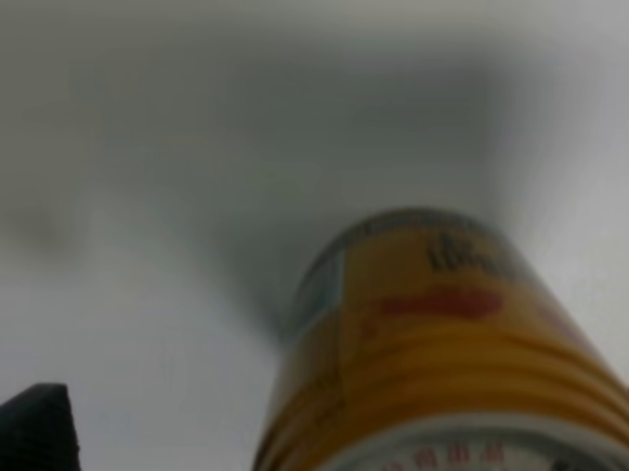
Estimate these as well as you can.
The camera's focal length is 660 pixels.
What distance lies between the can and the tips of the gripper (cm)?
The gap between the jaw tips and the can is about 4.0cm.

